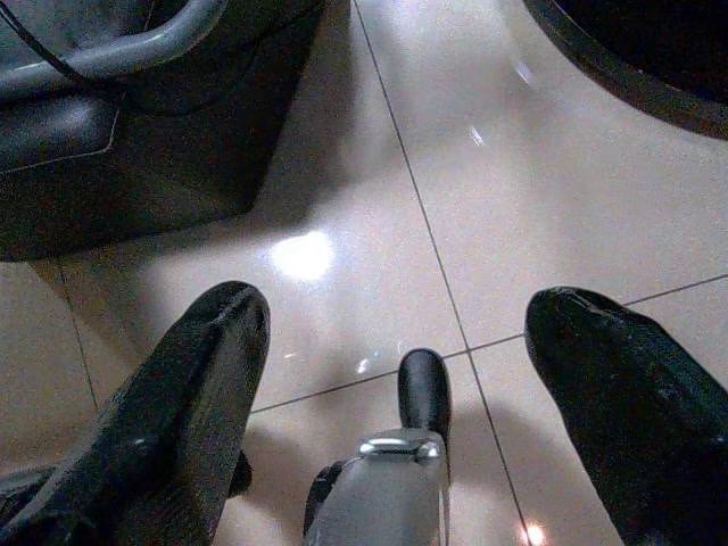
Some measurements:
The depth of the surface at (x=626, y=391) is 7 cm.
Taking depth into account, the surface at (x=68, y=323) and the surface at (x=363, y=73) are 58 cm apart.
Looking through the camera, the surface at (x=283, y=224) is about 66 cm away.
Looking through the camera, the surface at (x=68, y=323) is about 70 cm away.
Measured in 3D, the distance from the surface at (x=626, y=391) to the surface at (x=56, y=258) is 82 cm.
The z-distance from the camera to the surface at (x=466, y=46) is 63 cm.
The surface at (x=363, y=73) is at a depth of 65 cm.
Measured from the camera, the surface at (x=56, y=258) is 71 cm away.
